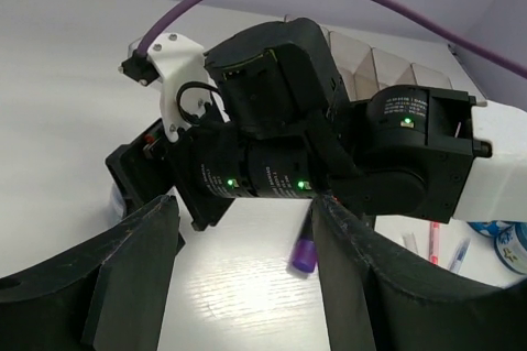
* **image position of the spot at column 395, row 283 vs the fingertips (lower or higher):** Lower
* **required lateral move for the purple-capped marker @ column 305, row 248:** Right
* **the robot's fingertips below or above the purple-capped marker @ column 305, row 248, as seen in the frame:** Above
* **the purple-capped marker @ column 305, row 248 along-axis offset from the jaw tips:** 0.137 m
